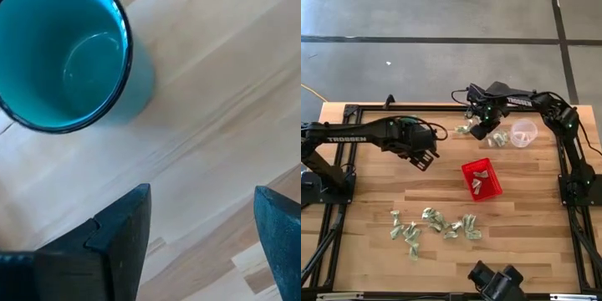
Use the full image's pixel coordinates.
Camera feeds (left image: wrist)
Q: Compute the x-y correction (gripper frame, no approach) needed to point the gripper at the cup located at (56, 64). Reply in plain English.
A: To face the cup located at (56, 64) head-on, the hand should translate 130 millimeters left and 47 millimeters up.
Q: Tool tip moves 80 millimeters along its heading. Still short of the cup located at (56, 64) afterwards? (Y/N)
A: Y
